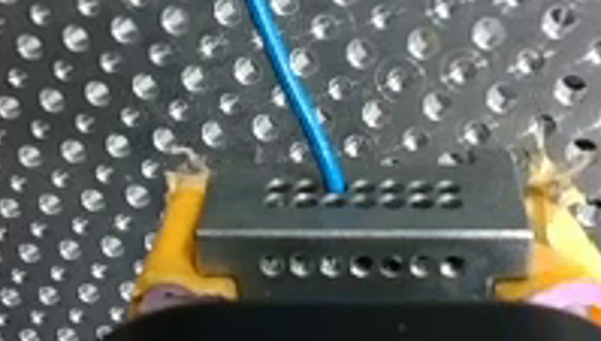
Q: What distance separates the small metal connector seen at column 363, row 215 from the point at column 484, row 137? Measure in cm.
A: Straight line: 16.2 centimeters.
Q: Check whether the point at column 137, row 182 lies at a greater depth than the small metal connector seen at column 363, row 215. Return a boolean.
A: True
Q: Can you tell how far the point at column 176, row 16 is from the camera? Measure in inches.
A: I'd say 11.6 inches.
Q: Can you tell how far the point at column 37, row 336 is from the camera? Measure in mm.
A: Roughly 395 millimeters from the viewpoint.
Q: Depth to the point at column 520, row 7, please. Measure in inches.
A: 9.7 inches or so.
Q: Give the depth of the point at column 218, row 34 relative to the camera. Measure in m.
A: The depth is 0.288 meters.
